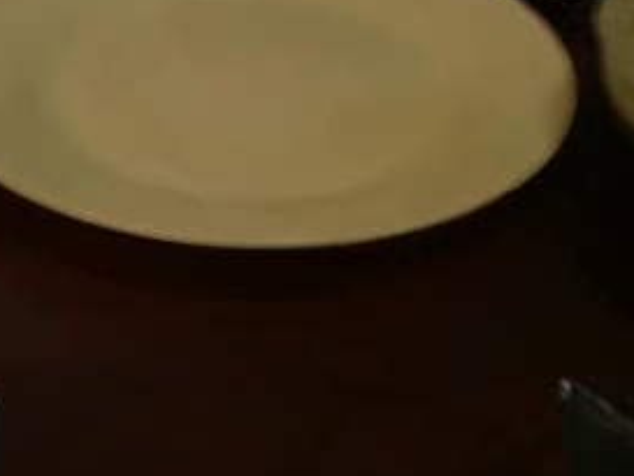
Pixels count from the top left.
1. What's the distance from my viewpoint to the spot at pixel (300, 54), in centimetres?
It's roughly 35 centimetres from the lens.
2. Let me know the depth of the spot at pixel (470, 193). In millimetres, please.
I'd estimate 279 millimetres.
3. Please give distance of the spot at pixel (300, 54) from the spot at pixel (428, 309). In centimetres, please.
Around 13 centimetres, point to point.
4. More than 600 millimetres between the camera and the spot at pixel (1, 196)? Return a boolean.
false
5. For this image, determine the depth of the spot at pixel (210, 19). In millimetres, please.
Maybe 362 millimetres.
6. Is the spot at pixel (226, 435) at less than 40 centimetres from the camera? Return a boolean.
true
